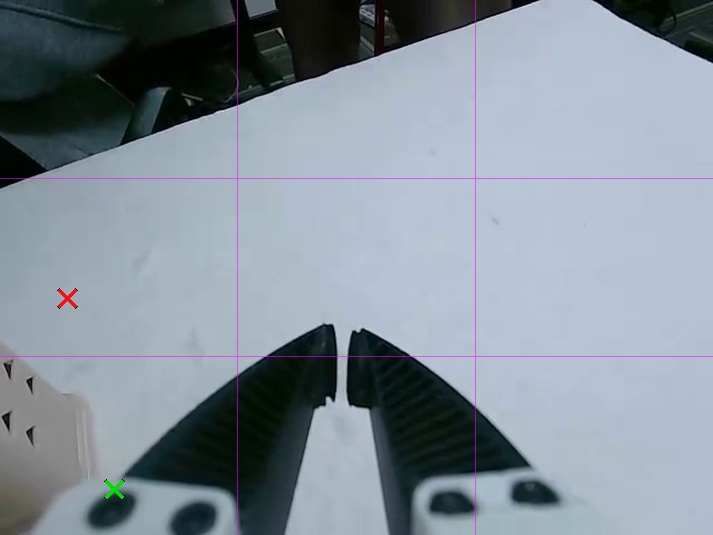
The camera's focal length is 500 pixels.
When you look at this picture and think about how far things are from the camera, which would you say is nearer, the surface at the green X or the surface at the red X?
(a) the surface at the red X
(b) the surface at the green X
b
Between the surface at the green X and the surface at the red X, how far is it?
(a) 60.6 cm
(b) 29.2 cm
b
